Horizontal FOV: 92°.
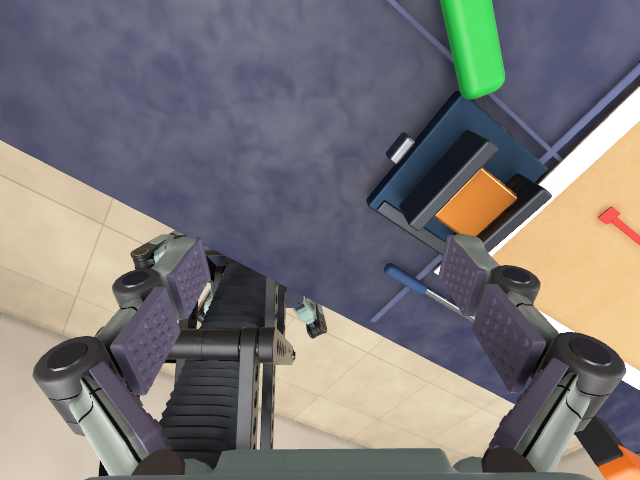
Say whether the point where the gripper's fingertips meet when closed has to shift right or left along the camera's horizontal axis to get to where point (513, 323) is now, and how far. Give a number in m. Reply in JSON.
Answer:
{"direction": "right", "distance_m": 0.055}

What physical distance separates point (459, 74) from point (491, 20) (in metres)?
0.041

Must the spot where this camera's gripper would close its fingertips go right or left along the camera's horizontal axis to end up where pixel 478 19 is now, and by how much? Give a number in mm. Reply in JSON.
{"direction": "right", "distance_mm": 122}

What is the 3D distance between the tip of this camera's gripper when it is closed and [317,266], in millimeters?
278

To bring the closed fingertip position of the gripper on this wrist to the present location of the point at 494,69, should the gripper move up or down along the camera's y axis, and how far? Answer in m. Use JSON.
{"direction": "up", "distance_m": 0.146}

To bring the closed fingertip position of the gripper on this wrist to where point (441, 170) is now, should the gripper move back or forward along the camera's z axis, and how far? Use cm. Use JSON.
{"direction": "forward", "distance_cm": 14.4}

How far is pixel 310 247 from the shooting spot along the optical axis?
401mm

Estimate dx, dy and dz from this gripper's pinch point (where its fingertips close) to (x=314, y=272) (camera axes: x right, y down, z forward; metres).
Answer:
(-0.010, 0.037, 0.281)

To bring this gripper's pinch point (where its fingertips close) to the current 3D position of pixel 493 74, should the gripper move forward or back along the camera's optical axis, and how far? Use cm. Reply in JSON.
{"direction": "forward", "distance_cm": 11.2}

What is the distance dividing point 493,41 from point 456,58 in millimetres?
28

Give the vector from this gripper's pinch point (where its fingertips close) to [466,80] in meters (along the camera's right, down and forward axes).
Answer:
(0.121, -0.141, 0.119)

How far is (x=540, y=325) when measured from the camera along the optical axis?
8.9 centimetres

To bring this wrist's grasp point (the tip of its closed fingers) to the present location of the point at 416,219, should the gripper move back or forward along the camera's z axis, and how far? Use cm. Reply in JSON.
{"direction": "forward", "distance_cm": 14.3}

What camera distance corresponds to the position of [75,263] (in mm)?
1317

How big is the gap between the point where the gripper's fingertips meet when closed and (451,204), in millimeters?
193

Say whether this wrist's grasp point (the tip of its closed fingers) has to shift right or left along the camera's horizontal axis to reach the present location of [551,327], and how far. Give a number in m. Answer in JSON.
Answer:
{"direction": "right", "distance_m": 0.064}

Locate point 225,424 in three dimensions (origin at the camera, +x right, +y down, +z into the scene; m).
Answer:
(-0.154, 0.301, 0.502)

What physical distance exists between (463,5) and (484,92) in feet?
0.220

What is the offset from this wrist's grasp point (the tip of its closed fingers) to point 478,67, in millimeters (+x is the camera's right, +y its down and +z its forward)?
(128, -148, 112)

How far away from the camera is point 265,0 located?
0.270 metres
